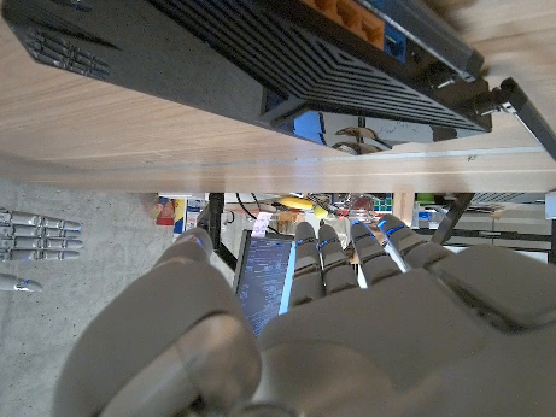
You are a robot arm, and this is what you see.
**How far would I have to move to get from the spot at pixel (x=212, y=54) to the router at (x=253, y=65) in a straight line? A rough figure will do.**
About 19 mm.

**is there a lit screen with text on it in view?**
yes, there is.

**camera to the spot at pixel (x=539, y=125) distance pls
A rough figure will do.**
About 163 mm.

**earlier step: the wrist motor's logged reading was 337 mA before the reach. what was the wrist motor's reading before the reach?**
it was 337 mA.

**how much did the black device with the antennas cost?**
can't tell from the photo.

**Who's closer to the camera, the spot at pixel (x=298, y=99) or the spot at pixel (x=212, y=54)?**
The spot at pixel (x=212, y=54).

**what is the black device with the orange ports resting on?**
it's on a light wood surface.

**So how far away from us is the router at (x=253, y=65) in this picture? A rough figure will do.**
About 130 mm.

